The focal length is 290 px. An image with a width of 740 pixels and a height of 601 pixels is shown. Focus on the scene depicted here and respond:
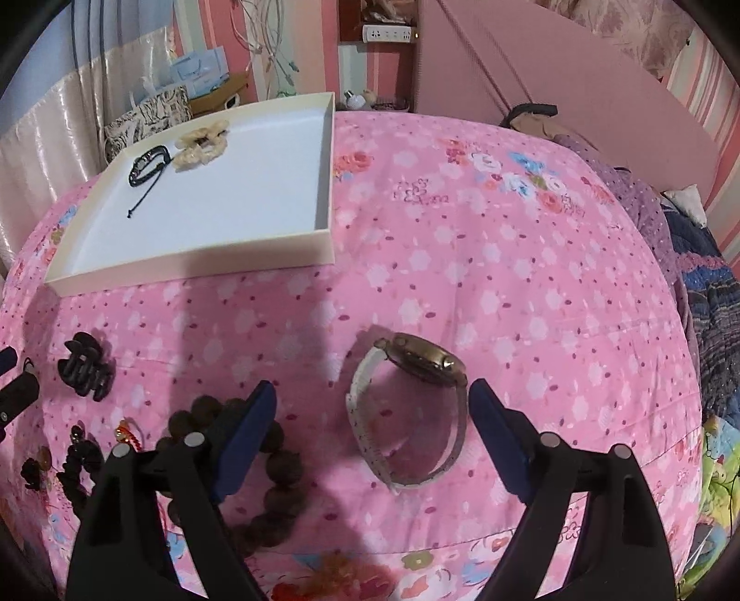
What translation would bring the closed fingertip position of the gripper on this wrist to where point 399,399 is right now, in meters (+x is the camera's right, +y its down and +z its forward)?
(0.014, 0.014, 0.015)

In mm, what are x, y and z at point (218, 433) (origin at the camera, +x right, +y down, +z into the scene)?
(-48, 41, 74)

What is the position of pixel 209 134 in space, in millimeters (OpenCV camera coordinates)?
(-186, -195, 249)

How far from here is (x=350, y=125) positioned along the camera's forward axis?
0.27m

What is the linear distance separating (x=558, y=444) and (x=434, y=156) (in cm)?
25.1

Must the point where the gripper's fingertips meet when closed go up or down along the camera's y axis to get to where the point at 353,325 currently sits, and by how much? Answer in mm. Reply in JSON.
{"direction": "up", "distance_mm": 24}

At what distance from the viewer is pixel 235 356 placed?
15.5cm

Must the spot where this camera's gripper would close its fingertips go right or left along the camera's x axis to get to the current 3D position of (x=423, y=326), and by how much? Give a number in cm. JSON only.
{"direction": "right", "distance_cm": 3.0}

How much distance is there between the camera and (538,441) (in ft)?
0.23

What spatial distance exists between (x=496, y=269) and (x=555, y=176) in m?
0.19

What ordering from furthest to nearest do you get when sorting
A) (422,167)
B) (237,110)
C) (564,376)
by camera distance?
(237,110)
(422,167)
(564,376)

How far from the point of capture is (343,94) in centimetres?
76.1

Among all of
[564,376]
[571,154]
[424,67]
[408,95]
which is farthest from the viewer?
[408,95]

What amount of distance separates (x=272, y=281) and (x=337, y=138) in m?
0.18

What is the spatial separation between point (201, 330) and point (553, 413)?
0.740ft

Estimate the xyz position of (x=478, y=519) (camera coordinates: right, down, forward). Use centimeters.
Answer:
(5.7, 11.3, 10.9)

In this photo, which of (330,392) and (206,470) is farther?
(330,392)

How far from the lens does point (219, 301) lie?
0.567 ft

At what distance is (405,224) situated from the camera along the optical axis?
19.8cm

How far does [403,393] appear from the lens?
14.5 centimetres

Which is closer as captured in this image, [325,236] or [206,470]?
[206,470]

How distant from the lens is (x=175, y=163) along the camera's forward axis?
0.24m

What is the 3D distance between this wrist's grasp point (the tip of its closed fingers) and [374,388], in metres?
0.02

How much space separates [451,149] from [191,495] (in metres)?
0.31

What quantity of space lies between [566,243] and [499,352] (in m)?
0.13

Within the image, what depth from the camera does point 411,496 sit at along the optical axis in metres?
0.12

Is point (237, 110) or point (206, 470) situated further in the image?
point (237, 110)
